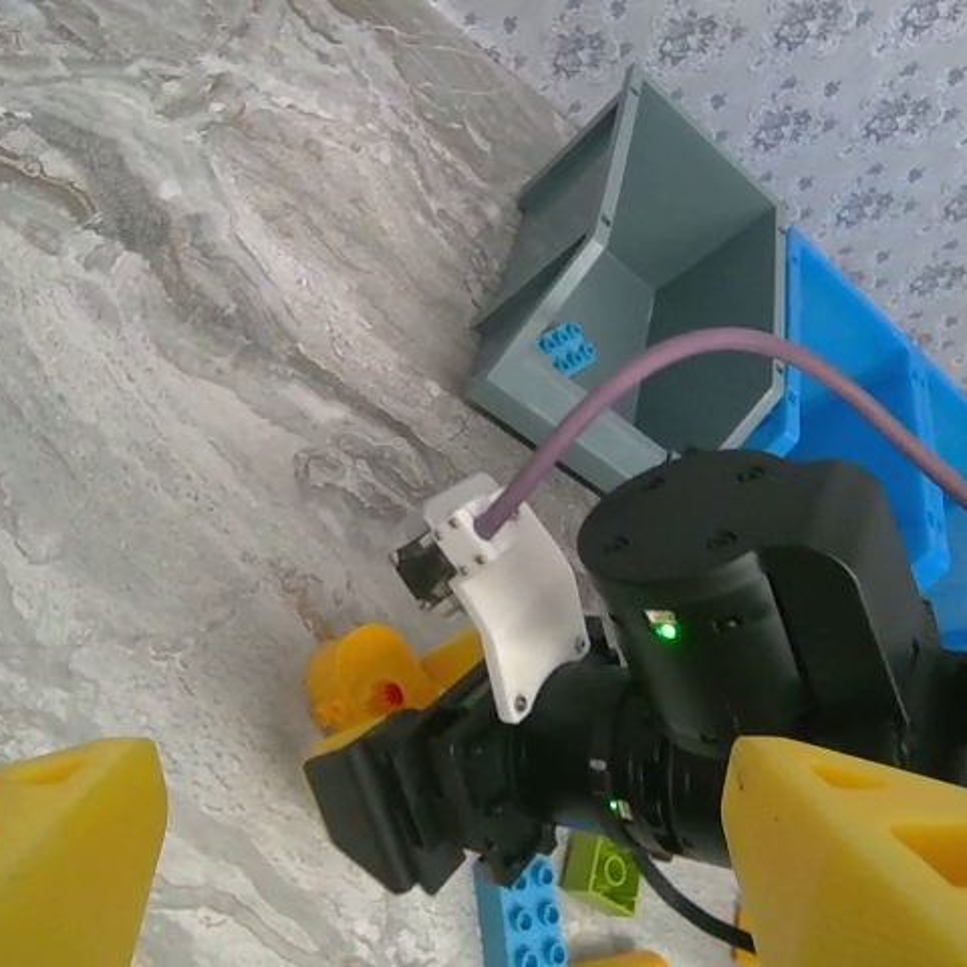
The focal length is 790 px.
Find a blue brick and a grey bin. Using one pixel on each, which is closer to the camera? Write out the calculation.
Blue brick: pixel (518, 917), depth ≈ 34.1 cm
Grey bin: pixel (649, 240), depth ≈ 60.0 cm
Comparison: 34.1 < 60.0
Closer: blue brick
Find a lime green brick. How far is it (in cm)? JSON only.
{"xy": [599, 875], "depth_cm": 38.1}
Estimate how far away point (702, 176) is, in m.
0.548
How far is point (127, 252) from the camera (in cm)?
38.4
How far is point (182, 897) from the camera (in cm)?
29.5
